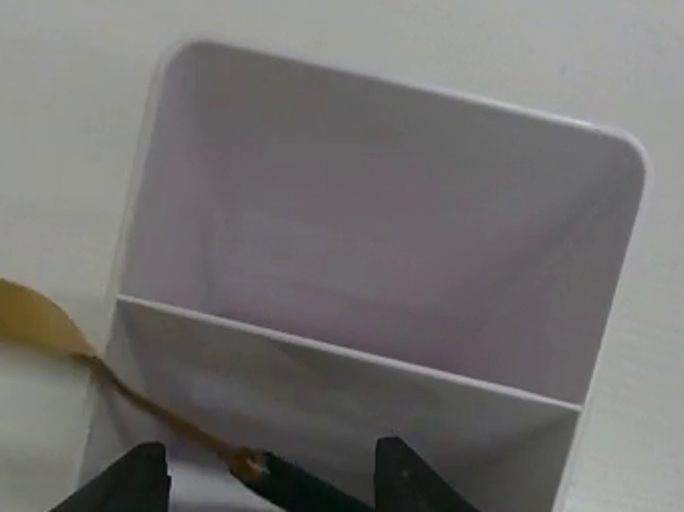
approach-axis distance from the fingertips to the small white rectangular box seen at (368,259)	7 centimeters
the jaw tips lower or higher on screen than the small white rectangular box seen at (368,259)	lower
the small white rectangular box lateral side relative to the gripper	right
